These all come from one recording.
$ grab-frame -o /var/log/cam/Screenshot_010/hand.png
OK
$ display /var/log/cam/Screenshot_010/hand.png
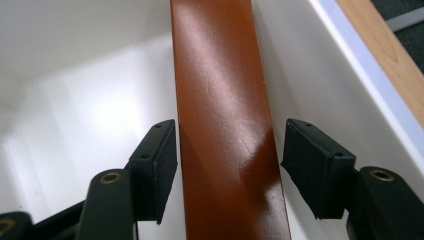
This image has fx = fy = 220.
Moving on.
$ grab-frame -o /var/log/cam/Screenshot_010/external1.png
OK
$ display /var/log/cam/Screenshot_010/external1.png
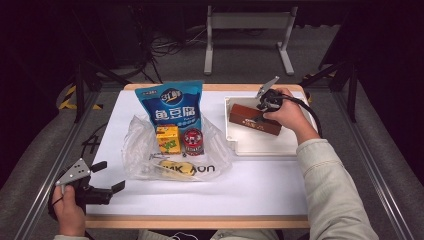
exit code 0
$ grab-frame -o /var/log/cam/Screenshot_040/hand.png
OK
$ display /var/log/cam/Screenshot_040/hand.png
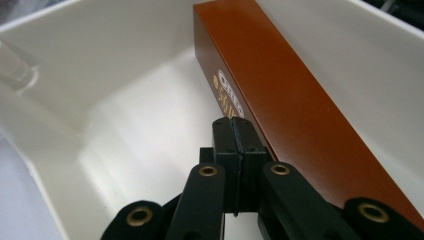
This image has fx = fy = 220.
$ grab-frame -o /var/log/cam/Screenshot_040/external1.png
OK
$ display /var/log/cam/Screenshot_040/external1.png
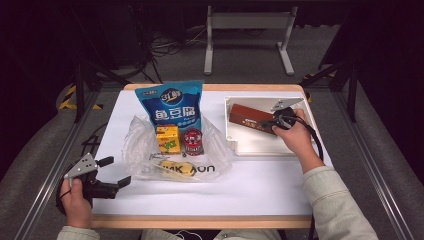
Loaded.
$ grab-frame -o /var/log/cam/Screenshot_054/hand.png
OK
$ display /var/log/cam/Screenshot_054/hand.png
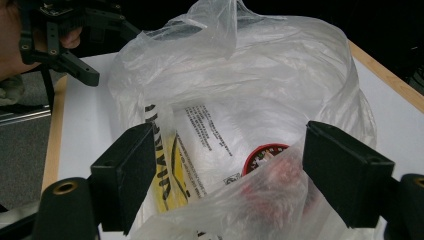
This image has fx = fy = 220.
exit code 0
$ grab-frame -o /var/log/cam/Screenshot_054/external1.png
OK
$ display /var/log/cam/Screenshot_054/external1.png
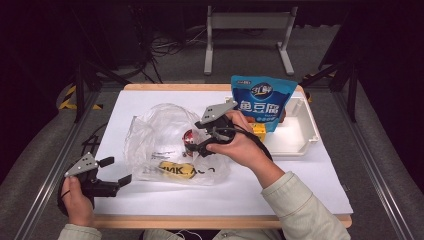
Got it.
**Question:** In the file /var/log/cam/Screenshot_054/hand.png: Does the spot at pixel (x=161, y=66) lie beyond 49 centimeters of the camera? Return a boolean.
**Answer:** false

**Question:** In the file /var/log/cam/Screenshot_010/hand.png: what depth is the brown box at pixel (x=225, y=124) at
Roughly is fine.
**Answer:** Estimated at 9 centimeters.

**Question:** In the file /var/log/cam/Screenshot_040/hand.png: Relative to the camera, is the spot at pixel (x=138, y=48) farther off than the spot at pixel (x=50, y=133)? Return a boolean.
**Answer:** true

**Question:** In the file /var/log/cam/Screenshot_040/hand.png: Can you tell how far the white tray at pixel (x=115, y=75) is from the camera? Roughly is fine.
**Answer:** Maybe 18 centimeters.

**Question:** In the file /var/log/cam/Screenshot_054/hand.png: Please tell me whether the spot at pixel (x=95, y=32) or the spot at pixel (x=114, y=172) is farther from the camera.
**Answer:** That's the spot at pixel (x=95, y=32).

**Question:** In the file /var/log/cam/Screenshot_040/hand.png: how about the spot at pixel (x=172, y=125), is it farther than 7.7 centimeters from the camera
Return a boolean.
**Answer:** true

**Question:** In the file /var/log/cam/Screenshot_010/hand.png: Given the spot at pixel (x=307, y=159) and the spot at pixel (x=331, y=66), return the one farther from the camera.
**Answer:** The spot at pixel (x=331, y=66) is more distant.

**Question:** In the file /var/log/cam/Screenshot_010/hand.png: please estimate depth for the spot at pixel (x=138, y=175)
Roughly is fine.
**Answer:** Around 7 centimeters.

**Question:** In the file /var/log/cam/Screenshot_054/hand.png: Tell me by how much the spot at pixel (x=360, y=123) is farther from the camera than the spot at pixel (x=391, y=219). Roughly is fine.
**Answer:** It's 9 centimeters deeper.

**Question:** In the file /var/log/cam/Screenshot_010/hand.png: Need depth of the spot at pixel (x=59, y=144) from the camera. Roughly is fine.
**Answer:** Roughly 15 centimeters.

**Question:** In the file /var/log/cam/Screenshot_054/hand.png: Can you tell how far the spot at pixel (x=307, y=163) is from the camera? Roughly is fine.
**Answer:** Its depth is about 9 centimeters.

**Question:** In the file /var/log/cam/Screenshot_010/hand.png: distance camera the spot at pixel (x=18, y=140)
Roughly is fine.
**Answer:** 15 centimeters or so.

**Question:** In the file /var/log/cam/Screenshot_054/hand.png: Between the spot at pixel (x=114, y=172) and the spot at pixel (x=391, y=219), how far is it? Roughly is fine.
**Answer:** Roughly 8 centimeters in a straight line.

